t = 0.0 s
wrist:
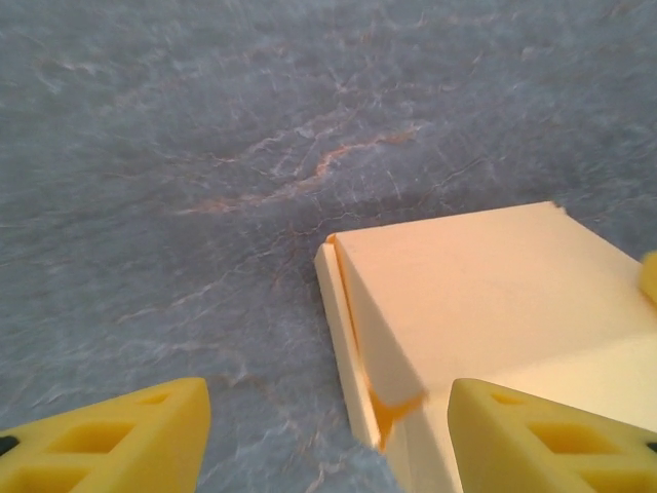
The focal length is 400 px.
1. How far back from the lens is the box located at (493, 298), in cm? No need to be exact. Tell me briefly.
Somewhere near 18 cm.
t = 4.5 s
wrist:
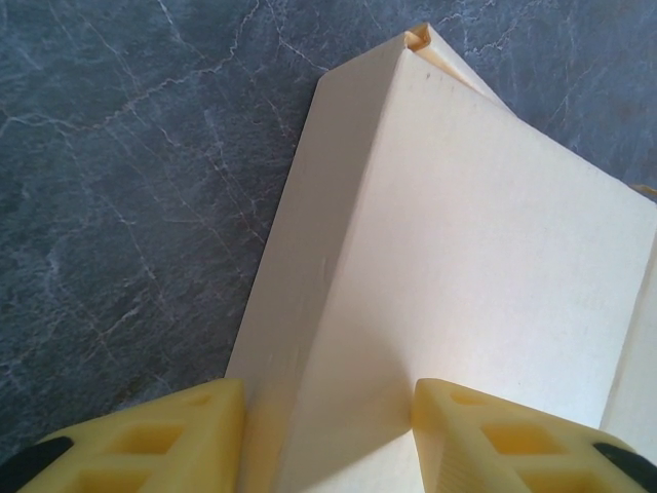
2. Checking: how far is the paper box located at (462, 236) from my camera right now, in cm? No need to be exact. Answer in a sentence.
It's roughly 10 cm from the lens.
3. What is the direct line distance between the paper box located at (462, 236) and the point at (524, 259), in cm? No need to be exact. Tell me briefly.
roughly 2 cm
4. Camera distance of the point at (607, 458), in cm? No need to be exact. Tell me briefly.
6 cm.
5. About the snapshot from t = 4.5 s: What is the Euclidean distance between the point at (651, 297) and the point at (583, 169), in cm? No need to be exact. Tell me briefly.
Around 6 cm.
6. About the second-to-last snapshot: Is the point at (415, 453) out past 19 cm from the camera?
No
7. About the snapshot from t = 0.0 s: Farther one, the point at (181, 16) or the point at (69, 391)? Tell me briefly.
The point at (181, 16), by depth.
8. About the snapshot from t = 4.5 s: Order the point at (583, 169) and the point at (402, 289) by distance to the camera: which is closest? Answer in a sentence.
That's the point at (402, 289).
